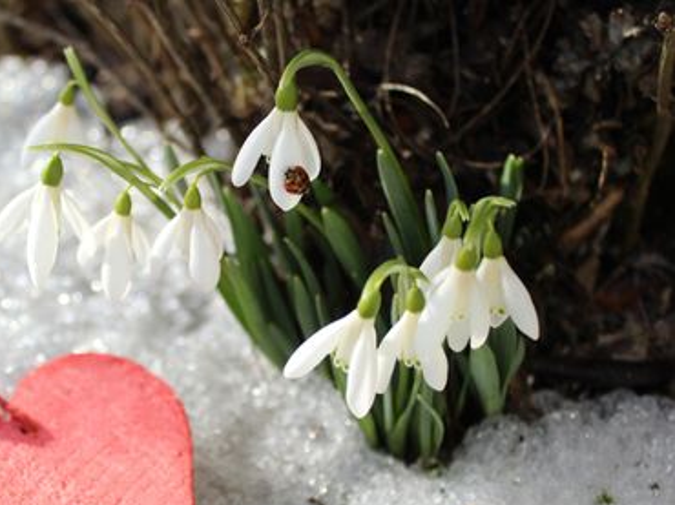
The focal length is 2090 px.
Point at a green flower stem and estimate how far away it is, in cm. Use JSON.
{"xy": [115, 170], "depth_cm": 43.5}
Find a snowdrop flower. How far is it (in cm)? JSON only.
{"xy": [41, 221], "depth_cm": 42.3}
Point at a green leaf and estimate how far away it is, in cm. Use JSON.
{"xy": [402, 206], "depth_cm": 44.6}
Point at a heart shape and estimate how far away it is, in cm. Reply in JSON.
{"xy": [59, 482], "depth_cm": 45.4}
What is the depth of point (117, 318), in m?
0.532
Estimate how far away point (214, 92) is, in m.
0.501
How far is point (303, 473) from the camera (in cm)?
48.2
